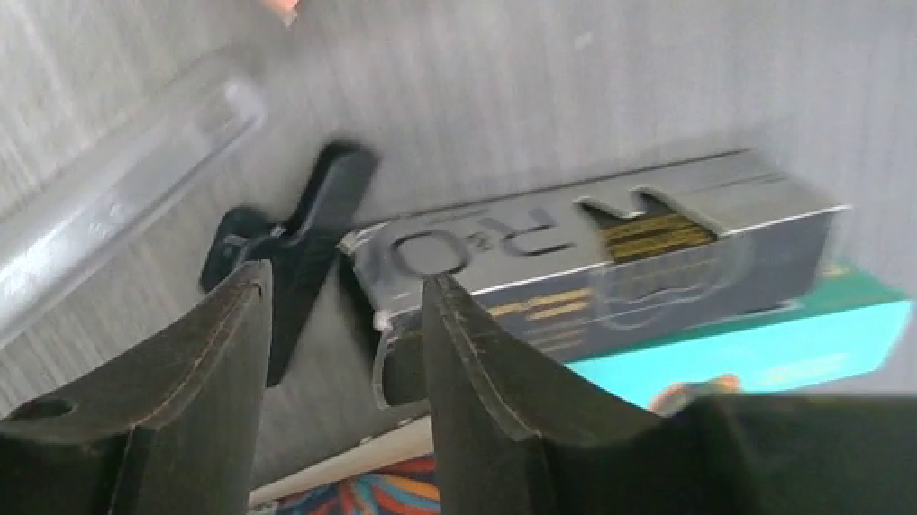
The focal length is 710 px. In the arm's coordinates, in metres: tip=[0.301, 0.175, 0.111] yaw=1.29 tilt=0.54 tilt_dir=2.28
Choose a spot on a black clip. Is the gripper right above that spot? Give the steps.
Black clip: pixel (301, 252)
Where the gripper would land: (257, 133)
Gap right in the picture ≈ 0.011 m
Gap up in the picture ≈ -0.043 m
Picture right, in the arm's axes = (cos(yaw), sin(yaw)) = (cos(1.29), sin(1.29)) = (0.277, 0.961)
Picture up, in the arm's axes = (-sin(yaw), cos(yaw)) = (-0.961, 0.277)
Move = gap right × picture right + gap up × picture up = 0.011 × (0.277, 0.961) + (-0.043) × (-0.961, 0.277) = (0.044, -0.001) m
Target = tip + move = (0.301, 0.175) + (0.044, -0.001) = (0.345, 0.174) m
Length of the move = √(0.044² + (-0.001)²) = 0.044 m
Lined up (within 0.02 m)? 0.044 ≥ 0.02, so no
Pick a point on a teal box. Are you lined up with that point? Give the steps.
Teal box: pixel (836, 334)
Where the gripper would land: (257, 133)
Gap right in the picture ≈ 0.231 m
Gap up in the picture ≈ -0.096 m
Picture right, in the arm's axes = (cos(yaw), sin(yaw)) = (cos(1.29), sin(1.29)) = (0.277, 0.961)
Picture up, in the arm's axes = (-sin(yaw), cos(yaw)) = (-0.961, 0.277)
Move = gap right × picture right + gap up × picture up = 0.231 × (0.277, 0.961) + (-0.096) × (-0.961, 0.277) = (0.156, 0.195) m
Target = tip + move = (0.301, 0.175) + (0.156, 0.195) = (0.457, 0.370) m
Length of the move = √(0.156² + 0.195²) = 0.250 m
Lined up (within 0.02 m)? 0.250 ≥ 0.02, so no
